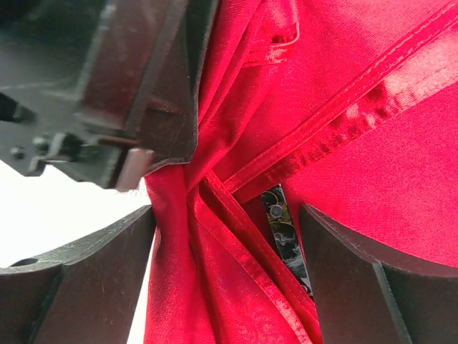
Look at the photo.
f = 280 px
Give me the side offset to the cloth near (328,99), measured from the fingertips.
right: 4.8 cm
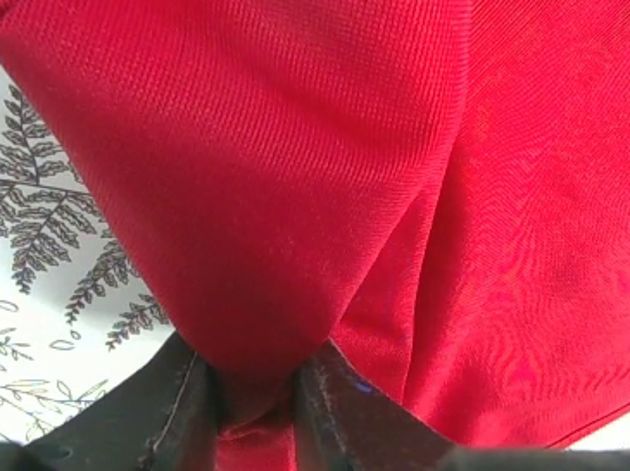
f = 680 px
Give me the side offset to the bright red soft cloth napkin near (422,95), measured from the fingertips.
right: 2.6 cm
